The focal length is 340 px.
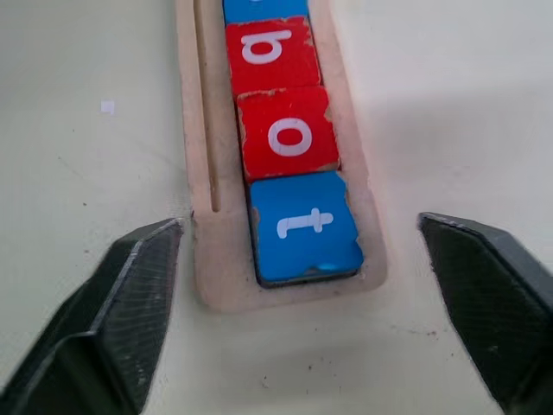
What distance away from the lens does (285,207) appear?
10.3cm

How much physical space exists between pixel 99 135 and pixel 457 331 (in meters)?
0.132

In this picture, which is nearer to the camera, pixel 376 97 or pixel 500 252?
pixel 500 252

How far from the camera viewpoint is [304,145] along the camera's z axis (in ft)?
0.359

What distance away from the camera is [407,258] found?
0.348 feet

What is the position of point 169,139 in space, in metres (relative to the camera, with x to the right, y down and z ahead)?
(-0.038, -0.024, 0.124)

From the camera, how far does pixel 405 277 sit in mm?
104

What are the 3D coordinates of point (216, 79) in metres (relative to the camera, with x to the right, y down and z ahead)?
(-0.021, -0.047, 0.127)

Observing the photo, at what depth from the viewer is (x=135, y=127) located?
12.6 cm

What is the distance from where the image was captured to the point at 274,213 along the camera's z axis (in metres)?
0.102

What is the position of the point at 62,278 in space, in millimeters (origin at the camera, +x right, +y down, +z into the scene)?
(-69, 24, 111)

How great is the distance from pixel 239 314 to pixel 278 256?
0.022m

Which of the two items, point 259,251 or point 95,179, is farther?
point 95,179

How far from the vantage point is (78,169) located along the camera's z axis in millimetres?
123

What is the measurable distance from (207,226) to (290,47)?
0.231ft

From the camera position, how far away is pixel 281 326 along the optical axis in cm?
10.3

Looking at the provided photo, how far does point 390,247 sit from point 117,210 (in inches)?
3.64

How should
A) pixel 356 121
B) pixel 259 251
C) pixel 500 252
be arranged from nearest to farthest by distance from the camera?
pixel 500 252 → pixel 259 251 → pixel 356 121

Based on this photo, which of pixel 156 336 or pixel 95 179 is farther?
pixel 95 179

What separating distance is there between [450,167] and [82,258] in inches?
5.03

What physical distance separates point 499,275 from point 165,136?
0.360 ft

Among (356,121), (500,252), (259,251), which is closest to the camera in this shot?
(500,252)

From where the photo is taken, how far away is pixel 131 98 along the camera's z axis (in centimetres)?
13.0
